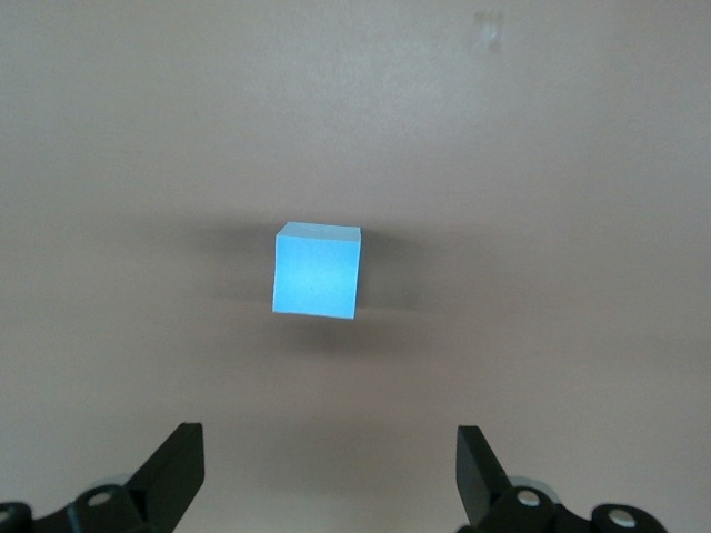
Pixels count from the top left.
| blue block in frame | yes |
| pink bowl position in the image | can't see any pink bowl |
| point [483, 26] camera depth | 32 centimeters |
